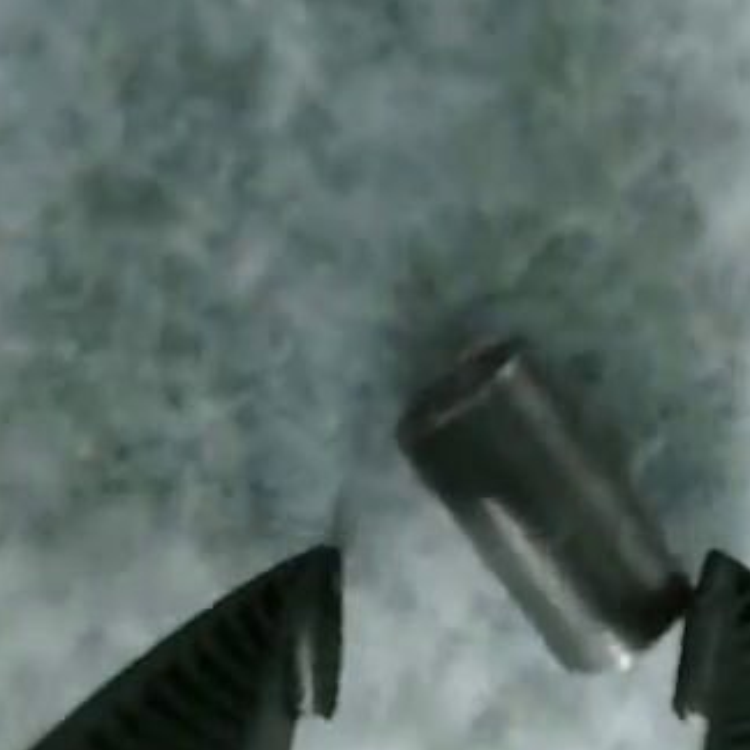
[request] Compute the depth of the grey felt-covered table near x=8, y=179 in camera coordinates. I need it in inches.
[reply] Roughly 4.6 inches
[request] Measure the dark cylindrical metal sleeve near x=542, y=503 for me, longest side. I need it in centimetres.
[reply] Roughly 3.9 centimetres
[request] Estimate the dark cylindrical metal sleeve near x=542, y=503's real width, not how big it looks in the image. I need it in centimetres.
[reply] Roughly 1.8 centimetres
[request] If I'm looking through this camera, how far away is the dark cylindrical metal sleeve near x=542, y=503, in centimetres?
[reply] Roughly 11.4 centimetres
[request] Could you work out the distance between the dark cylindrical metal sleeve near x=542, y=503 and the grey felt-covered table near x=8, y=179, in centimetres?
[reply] Roughly 7.0 centimetres
